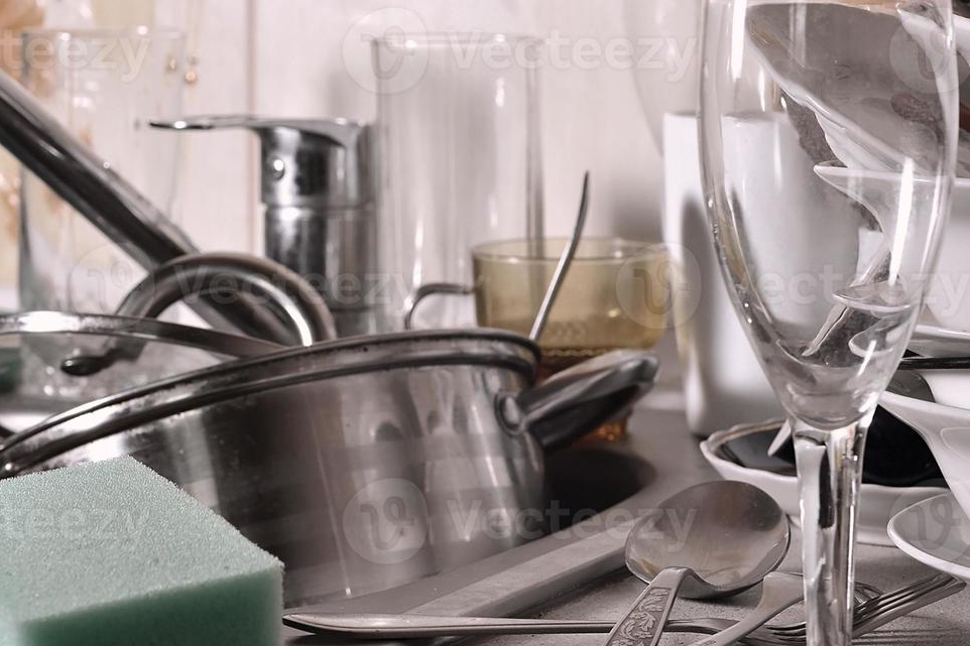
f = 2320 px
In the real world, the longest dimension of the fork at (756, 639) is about 7.1 in.
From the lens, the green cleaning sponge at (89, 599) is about 21.5 in away.
